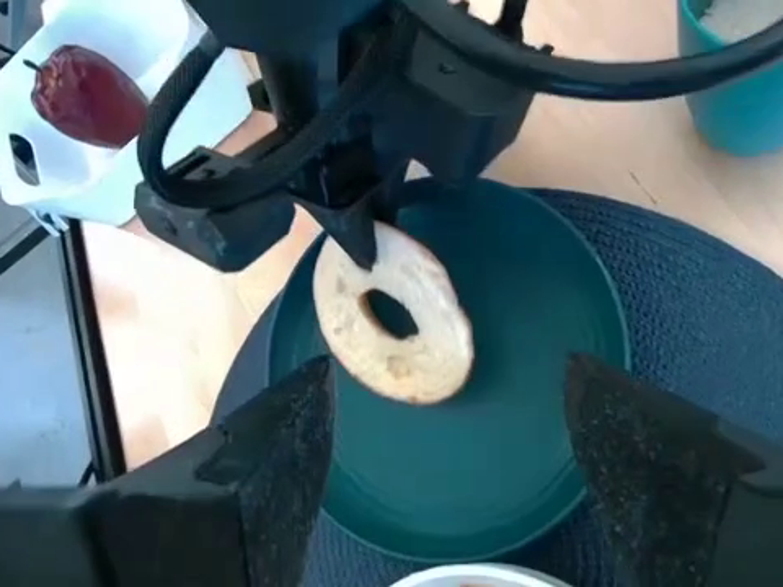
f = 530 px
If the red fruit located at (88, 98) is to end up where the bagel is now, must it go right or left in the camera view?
right
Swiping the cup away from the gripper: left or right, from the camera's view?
right
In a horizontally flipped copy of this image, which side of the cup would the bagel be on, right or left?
right
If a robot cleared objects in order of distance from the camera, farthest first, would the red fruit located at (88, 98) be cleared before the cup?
yes
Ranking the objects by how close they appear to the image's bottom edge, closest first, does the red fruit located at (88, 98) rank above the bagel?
no
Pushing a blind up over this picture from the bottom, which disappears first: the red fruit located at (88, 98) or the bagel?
the bagel
